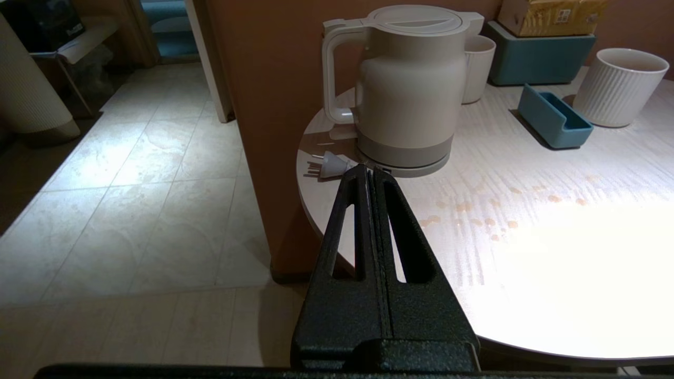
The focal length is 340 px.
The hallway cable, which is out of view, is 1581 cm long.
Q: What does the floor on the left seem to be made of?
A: Pale, glossy tiles
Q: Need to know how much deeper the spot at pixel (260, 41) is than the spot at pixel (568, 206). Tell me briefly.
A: Roughly 9.8 inches.
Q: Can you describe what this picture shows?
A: A black gripper points toward a pale round-edged table holding a cream kettle, a plug, light-coloured cups and blue containers, with a tiled floor to the left.
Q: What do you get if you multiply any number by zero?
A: Multiplying any number by zero gives zero.
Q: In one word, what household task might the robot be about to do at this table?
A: Unclear
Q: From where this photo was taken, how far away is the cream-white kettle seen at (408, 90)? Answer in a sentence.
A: I'd estimate 15.8 inches.
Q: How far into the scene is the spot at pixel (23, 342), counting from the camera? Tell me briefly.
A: About 43.0 inches from the camera.
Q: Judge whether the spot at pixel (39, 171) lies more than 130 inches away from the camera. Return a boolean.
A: false
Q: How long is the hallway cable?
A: 1581 cm
